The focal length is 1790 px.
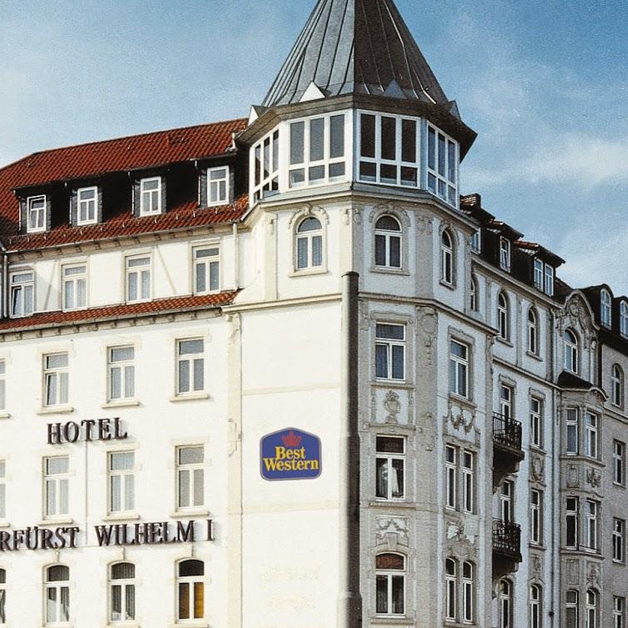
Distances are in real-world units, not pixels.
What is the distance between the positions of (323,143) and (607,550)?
963 inches

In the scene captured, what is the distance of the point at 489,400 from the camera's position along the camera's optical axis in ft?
193

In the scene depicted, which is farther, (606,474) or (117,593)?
(606,474)

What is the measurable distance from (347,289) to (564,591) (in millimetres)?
36747

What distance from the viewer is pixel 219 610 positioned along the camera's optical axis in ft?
178

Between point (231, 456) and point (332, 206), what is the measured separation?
8.25m

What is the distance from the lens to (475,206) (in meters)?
65.2

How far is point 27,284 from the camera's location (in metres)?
60.5

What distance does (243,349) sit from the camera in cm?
5470

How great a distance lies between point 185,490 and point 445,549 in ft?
27.1

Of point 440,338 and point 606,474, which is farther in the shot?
point 606,474

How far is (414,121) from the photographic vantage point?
5416 cm

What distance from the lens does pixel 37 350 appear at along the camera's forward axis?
58619mm

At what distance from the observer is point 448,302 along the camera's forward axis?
55396 mm

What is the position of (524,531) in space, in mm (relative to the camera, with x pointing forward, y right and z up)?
(63605, 7408, -7681)

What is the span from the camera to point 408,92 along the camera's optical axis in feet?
178

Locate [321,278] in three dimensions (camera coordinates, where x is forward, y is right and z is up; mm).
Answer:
(53421, 221, 1066)

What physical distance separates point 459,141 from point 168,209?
9837 millimetres

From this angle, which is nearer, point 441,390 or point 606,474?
point 441,390

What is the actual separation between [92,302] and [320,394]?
1016cm

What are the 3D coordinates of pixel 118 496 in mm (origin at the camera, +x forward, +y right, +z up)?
(56842, -6206, -5812)
